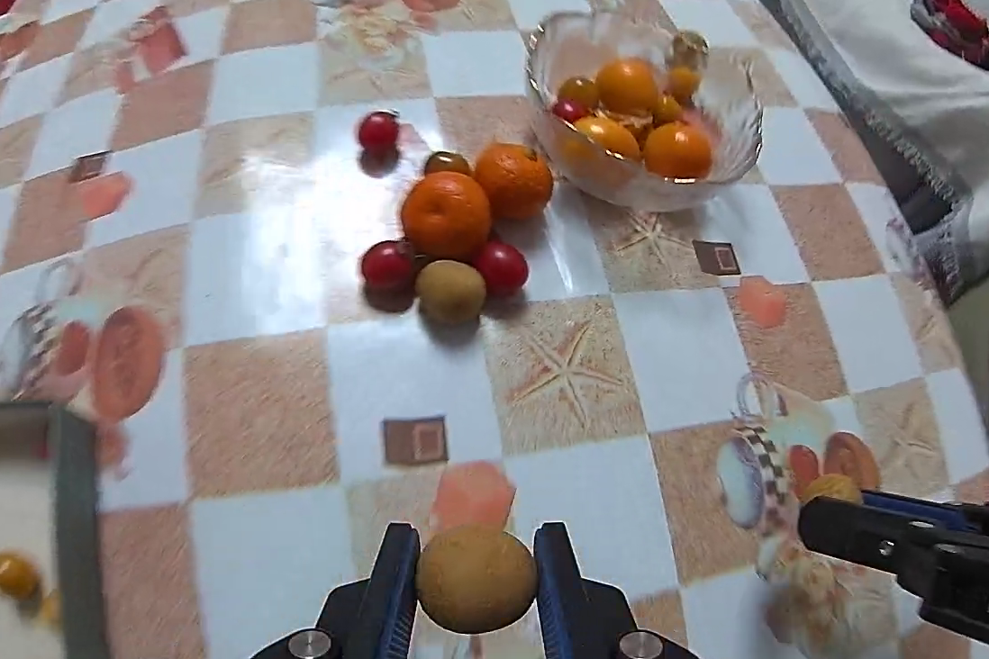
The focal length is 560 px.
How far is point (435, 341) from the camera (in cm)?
22.7
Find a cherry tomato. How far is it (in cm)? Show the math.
Position in the image: (499, 263)
Edges: (488, 242), (515, 291)
Size in pixels = √((515 − 488)² + (291 − 242)²) = 56 px
Physical size ≈ 2.3 cm
Depth = focal length × physical size / size in pixels = 560 × 2.3 / 56 = 23.0 cm
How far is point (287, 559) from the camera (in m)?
0.194
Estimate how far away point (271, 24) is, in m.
0.279
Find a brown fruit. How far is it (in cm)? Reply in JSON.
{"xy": [474, 572], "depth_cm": 10.5}
